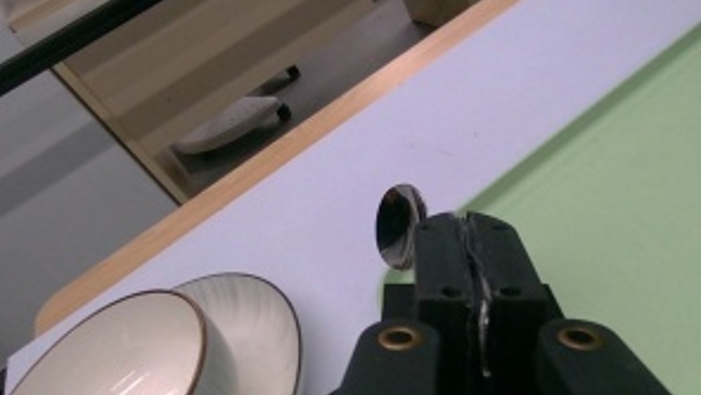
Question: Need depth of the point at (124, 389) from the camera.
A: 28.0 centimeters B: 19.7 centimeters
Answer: A

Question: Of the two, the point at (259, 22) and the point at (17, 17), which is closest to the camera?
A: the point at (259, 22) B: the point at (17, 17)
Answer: B

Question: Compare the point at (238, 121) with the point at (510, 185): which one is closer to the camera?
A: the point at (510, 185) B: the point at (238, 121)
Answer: A

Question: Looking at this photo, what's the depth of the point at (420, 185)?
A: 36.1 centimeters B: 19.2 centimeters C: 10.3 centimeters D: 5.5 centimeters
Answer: A

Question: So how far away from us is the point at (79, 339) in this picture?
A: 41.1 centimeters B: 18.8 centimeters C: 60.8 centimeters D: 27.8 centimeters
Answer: D

